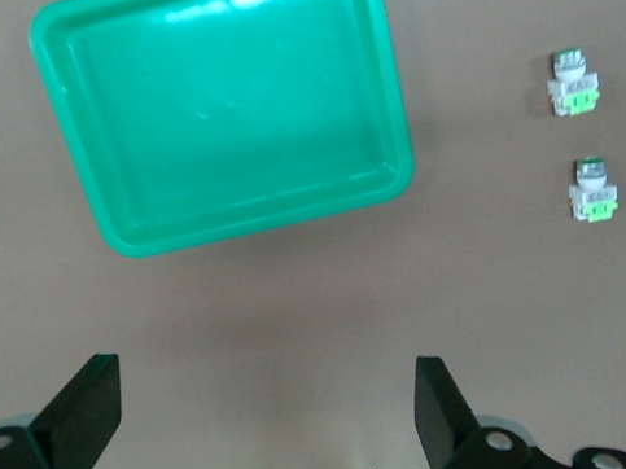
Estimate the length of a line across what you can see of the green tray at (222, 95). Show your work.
Real size ≈ 33.2 cm
Edge pixels: (63, 133), (394, 57)
Size in pixels = √((394 − 63)² + (133 − 57)²) = 340 px
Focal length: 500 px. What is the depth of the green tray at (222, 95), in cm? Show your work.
Distance from the camera = focal length × real size ÷ size in pixels = 500 × 33.2 ÷ 340 = 48.8 cm
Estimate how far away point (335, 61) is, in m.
0.506
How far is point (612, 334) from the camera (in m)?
0.600
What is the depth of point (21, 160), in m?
0.529
